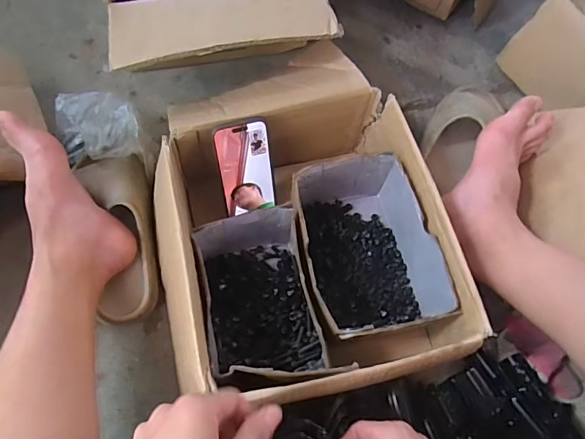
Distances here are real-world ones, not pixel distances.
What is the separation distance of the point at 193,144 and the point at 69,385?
30.2 centimetres

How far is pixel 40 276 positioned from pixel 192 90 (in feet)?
1.301

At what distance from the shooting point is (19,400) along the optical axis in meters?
0.375

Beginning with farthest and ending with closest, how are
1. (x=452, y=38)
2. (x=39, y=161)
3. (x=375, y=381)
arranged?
(x=452, y=38) → (x=39, y=161) → (x=375, y=381)

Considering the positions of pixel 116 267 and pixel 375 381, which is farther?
pixel 116 267

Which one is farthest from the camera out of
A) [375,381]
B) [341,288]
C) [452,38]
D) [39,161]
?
[452,38]

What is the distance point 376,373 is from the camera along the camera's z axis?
1.441 feet

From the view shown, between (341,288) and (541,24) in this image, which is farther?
(541,24)

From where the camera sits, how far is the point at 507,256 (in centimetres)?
51.6

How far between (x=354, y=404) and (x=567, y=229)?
13.26 inches

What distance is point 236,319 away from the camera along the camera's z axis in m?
0.538

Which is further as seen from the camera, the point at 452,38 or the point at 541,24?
the point at 452,38

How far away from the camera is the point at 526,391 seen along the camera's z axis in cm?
55.3

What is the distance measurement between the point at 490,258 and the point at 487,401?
17.0 cm

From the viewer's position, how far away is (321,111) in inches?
23.10

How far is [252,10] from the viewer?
0.574 m

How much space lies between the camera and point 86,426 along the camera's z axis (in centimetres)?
40.0

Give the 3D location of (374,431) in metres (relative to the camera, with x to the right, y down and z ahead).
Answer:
(0.069, 0.180, 0.383)

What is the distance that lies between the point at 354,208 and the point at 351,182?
4.7 centimetres

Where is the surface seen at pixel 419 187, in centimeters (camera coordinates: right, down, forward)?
(15.4, -3.9, 55.1)

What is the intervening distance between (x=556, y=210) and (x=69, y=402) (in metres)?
0.600

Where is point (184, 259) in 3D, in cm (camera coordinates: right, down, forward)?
(-11.5, 4.2, 45.7)

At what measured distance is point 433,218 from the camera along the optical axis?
530 mm
